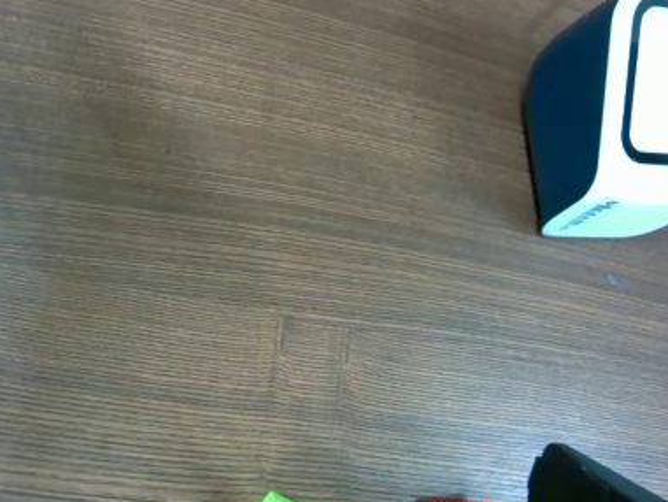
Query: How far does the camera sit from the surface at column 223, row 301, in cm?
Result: About 28.4 cm
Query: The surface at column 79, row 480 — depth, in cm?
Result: About 23.7 cm
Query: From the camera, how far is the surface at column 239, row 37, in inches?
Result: About 12.9 in
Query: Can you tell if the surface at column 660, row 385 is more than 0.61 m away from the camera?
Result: No
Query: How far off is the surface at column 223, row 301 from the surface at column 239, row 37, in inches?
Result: About 6.1 in
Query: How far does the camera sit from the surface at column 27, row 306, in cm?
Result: About 24.6 cm
